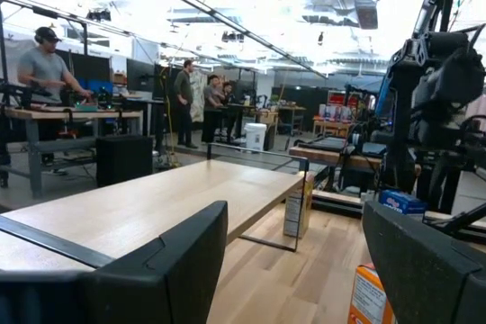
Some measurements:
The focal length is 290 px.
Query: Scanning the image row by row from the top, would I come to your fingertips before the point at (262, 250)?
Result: Yes.
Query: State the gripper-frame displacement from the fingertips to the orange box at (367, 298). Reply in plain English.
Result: Estimate: 78 mm right, 154 mm down and 115 mm forward.
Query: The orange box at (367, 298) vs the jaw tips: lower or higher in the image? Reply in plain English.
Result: The orange box at (367, 298) is lower in the image.
